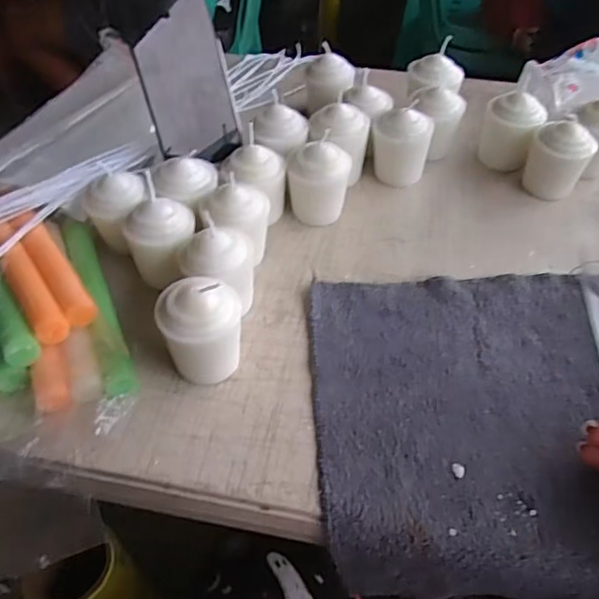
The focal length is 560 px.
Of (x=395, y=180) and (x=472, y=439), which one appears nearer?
(x=472, y=439)

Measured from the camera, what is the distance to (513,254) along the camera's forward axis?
0.507 m

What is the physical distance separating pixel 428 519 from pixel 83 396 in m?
0.246

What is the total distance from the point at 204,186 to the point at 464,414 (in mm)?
279

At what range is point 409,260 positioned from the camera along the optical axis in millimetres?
503

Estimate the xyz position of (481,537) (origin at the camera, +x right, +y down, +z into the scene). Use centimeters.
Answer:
(11.2, 14.6, 34.1)

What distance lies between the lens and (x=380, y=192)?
568mm

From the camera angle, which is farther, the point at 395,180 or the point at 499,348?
the point at 395,180

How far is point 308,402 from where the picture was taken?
401 mm

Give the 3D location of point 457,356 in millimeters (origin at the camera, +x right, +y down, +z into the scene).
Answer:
(121, 44, 426)

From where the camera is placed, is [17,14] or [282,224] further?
[17,14]

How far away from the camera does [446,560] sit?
34.6cm

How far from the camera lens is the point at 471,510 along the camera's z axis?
0.350m

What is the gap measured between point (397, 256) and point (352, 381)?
0.147m

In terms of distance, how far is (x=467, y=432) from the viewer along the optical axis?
0.384 m

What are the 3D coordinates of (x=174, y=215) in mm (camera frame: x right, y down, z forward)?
(-99, -67, 441)

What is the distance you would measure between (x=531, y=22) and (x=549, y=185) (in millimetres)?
992

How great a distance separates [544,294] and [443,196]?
0.489 ft

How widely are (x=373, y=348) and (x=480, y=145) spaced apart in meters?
0.290

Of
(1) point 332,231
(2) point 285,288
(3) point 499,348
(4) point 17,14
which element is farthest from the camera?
(4) point 17,14

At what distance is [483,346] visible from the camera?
433 millimetres

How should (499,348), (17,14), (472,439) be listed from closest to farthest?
1. (472,439)
2. (499,348)
3. (17,14)

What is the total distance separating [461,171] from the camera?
1.942ft
